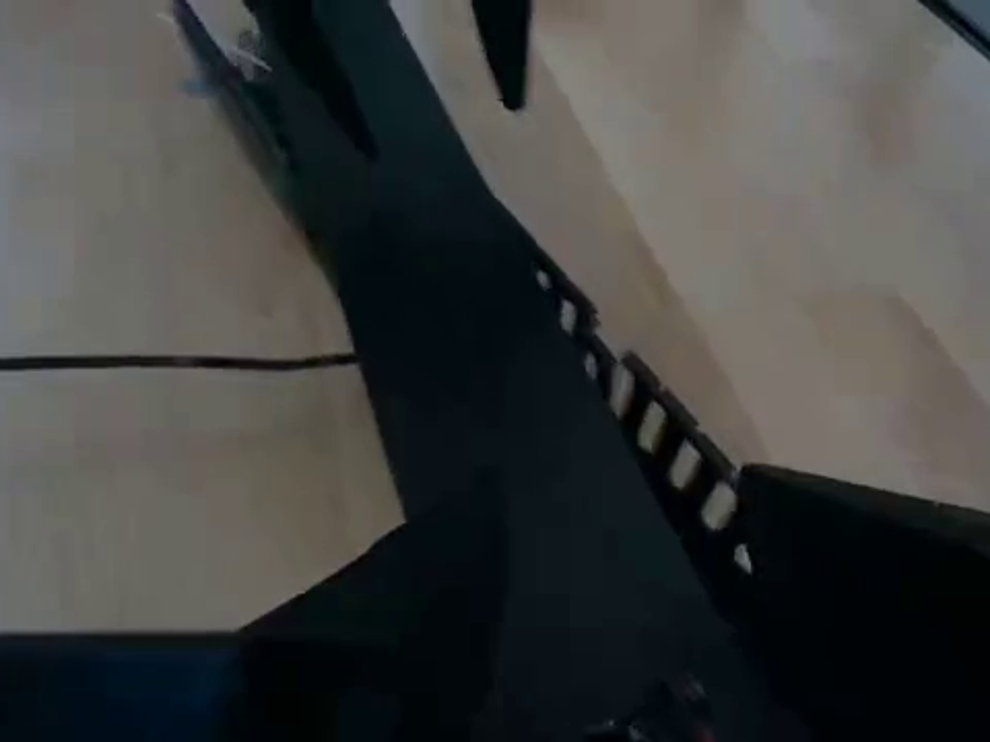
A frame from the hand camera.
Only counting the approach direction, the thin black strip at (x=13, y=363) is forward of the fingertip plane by 10.2cm.
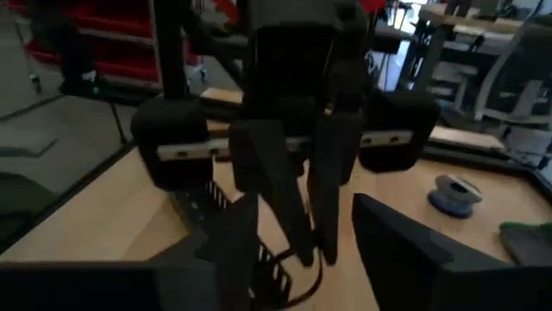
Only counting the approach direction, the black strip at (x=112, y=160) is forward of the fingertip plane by 32.4cm.
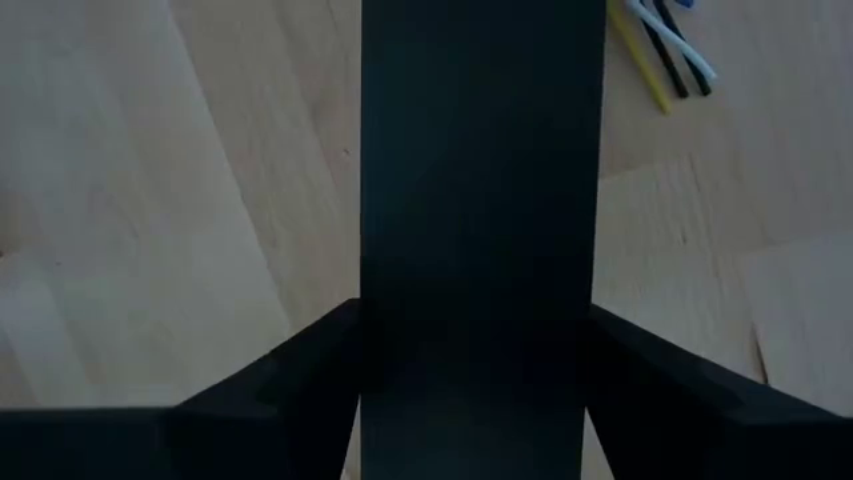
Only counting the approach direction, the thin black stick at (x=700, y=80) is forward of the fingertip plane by 5.8cm.
